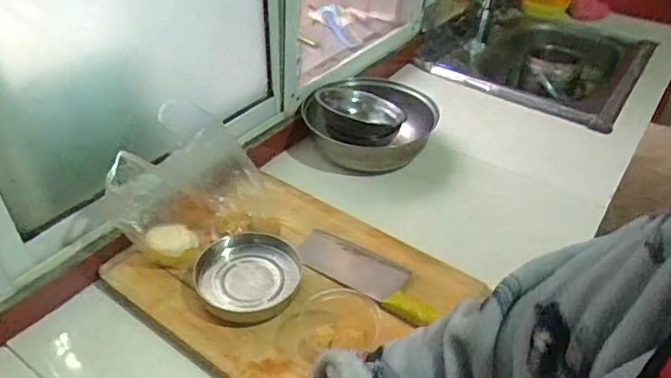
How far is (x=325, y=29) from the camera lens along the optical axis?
1367 millimetres

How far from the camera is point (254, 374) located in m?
0.654

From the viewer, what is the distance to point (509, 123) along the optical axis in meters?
1.064

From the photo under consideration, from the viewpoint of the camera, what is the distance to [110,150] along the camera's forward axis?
737 mm

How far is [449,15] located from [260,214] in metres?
0.977

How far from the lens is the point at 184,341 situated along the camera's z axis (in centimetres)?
69.1

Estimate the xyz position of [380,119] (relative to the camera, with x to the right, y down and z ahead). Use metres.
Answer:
(0.092, -0.141, 1.082)

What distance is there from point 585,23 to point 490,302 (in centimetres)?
119.0

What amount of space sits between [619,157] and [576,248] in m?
0.813

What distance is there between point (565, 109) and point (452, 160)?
317 millimetres

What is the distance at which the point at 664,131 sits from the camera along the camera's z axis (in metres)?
1.788

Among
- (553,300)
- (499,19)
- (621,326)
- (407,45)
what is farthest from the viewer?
(499,19)

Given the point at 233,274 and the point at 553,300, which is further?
the point at 233,274

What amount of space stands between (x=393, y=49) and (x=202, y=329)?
898 mm

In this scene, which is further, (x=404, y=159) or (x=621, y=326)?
(x=404, y=159)

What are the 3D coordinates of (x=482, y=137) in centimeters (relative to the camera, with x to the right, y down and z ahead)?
(28.9, -10.2, 104.1)

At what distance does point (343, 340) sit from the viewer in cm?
64.1

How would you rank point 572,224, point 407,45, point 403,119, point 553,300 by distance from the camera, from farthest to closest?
1. point 407,45
2. point 403,119
3. point 572,224
4. point 553,300

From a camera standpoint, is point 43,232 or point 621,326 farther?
point 43,232

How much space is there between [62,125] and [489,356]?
1.898 ft

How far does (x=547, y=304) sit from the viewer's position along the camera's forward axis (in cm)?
32.5

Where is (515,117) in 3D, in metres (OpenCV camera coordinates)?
(0.365, -0.145, 1.074)

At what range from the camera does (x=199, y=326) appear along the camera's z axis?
706 millimetres
